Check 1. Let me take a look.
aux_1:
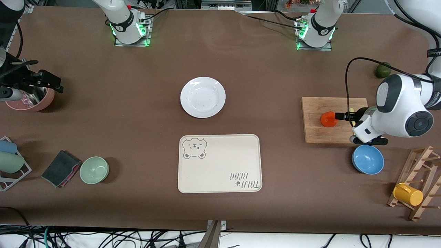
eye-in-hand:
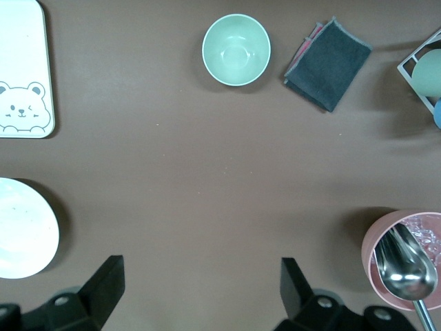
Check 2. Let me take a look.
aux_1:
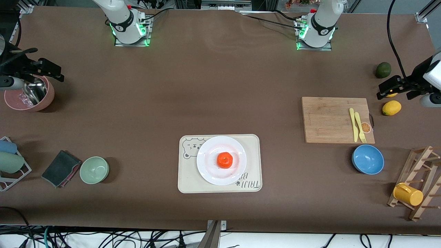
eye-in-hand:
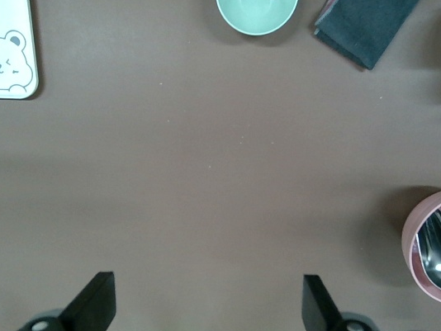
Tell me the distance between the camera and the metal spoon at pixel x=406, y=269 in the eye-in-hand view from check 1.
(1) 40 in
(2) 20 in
2

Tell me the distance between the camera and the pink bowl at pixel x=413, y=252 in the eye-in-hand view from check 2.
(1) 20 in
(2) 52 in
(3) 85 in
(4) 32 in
1

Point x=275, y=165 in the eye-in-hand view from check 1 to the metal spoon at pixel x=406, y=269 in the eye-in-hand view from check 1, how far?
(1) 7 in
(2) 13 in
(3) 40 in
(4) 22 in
2

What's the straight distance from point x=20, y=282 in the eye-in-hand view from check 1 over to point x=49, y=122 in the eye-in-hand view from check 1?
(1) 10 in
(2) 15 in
2

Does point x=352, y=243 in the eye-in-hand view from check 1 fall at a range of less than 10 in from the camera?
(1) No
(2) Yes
1

